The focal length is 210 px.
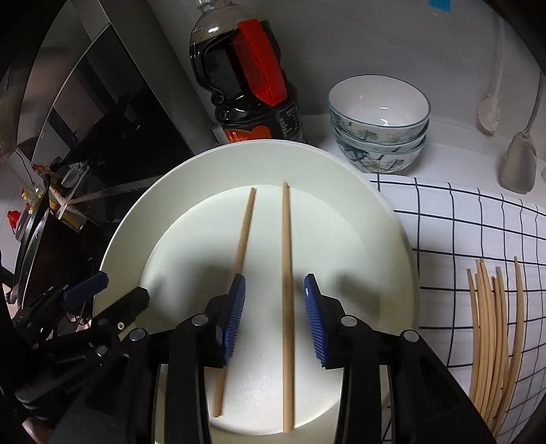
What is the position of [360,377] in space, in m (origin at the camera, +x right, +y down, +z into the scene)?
(0.026, 0.044, 0.049)

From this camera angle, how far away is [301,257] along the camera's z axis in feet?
0.594

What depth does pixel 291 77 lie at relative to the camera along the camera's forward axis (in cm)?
22.8

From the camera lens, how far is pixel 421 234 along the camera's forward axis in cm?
17.7

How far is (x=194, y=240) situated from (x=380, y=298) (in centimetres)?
19.4

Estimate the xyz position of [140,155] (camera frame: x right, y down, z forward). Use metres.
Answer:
(-0.235, -0.137, 0.297)

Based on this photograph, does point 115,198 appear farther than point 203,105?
Yes

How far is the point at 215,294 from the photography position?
0.605 ft

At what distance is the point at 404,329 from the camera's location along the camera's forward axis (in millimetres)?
94

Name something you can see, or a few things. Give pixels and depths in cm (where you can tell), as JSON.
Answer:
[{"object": "dark sauce bottle", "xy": [246, 89], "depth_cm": 17.4}, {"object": "checked cloth", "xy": [460, 225]}, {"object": "wide cream plate", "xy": [386, 219], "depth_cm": 12.3}]

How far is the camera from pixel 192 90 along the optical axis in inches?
10.11

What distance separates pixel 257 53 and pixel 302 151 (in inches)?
3.96

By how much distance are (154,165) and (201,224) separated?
19.2 centimetres

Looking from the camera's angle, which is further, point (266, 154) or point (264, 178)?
point (264, 178)

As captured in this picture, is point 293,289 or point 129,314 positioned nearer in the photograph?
point 129,314

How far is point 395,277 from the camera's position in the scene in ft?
0.393

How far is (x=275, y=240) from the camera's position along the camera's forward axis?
0.639ft

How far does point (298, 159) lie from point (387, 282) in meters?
0.129
